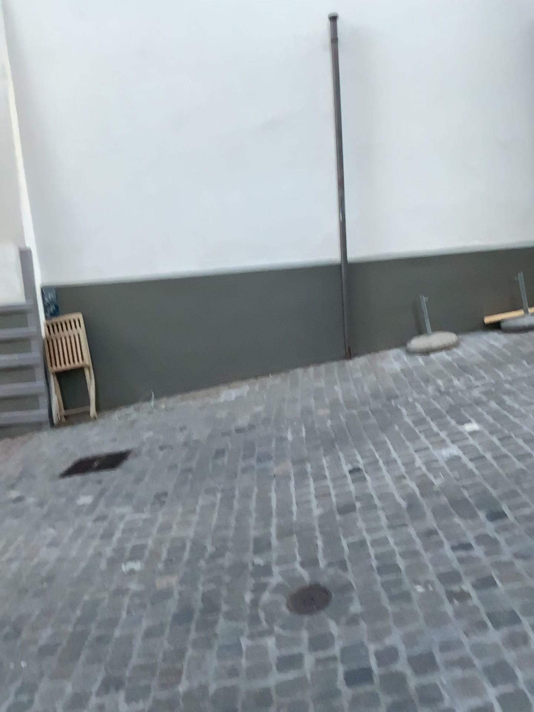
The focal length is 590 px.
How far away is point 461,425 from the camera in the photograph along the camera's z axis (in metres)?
3.62

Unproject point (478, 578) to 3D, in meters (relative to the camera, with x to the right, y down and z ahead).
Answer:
(0.80, 0.86, 2.22)

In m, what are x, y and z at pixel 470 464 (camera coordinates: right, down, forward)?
(1.07, 0.61, 3.09)

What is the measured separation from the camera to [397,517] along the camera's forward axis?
2762 mm

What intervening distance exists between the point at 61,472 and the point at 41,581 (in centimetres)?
167

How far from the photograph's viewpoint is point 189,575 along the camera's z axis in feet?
8.82

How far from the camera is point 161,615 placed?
244 centimetres

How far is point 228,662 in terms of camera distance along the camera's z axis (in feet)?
6.85

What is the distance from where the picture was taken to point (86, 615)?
2566 millimetres

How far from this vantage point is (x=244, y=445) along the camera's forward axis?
14.0 ft

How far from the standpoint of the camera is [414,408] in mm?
4137

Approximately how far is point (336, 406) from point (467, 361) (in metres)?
1.20

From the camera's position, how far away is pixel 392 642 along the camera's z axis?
201 cm

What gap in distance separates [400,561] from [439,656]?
540 mm

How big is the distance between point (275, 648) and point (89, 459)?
3.04m

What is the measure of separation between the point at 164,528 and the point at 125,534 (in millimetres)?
231

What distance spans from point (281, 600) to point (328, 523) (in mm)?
583

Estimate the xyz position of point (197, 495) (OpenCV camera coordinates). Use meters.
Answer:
(-0.41, 0.88, 3.55)
